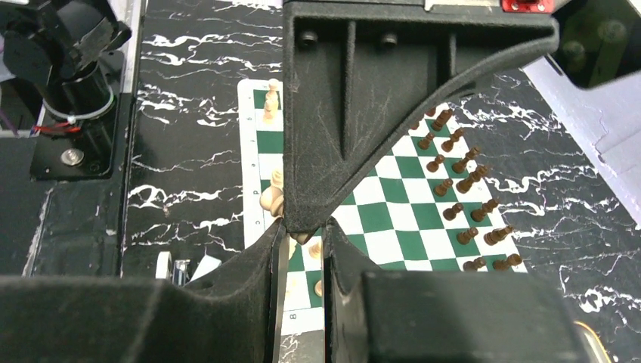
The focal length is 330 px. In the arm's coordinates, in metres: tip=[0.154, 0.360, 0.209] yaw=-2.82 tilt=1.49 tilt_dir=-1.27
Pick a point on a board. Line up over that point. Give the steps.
Board: pixel (388, 215)
Going straight down, the gripper lands at: (303, 223)
Error right in the image ≈ 0.136 m
Error up in the image ≈ 0.124 m
Image right, in the arm's axes = (cos(yaw), sin(yaw)) = (cos(-2.82), sin(-2.82)) = (-0.949, -0.316)
Image up, in the arm's axes = (-sin(yaw), cos(yaw)) = (0.316, -0.949)
Move = error right × image right + error up × image up = 0.136 × (-0.949, -0.316) + 0.124 × (0.316, -0.949) = (-0.090, -0.161) m
Goal = tip + move = (0.154, 0.360) + (-0.090, -0.161) = (0.064, 0.199) m
Length of the move = √((-0.090)² + (-0.161)²) = 0.184 m
Lined up to begin with (within 0.02 m)? 0.184 ≥ 0.02, so no
